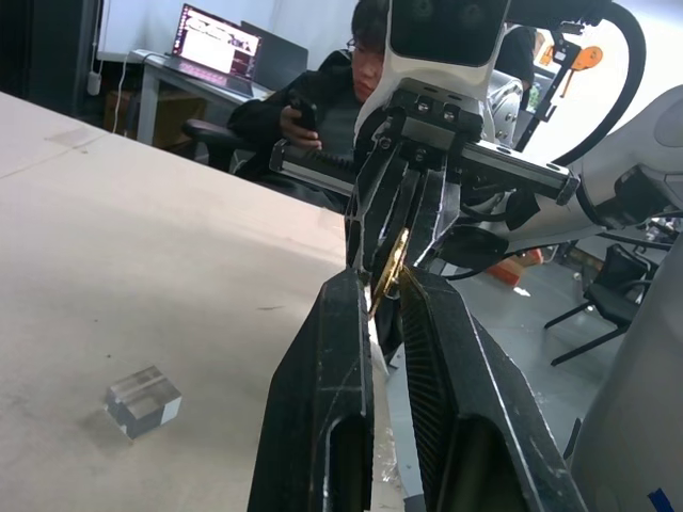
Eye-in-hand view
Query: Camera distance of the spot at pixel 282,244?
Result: Its depth is about 50.0 cm.
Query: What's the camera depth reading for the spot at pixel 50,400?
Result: About 22.5 cm.
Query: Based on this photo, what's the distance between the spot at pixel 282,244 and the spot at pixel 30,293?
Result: Just about 26.3 cm.
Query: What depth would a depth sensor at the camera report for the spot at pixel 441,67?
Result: I'd say 16.6 cm.
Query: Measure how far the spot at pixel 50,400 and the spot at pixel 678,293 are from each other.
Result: I'd say 33.4 cm.
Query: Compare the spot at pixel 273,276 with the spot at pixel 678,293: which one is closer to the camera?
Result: That would be the spot at pixel 678,293.
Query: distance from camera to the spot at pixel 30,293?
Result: Depth: 28.3 cm.
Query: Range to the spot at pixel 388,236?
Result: It's roughly 12.0 cm from the lens.
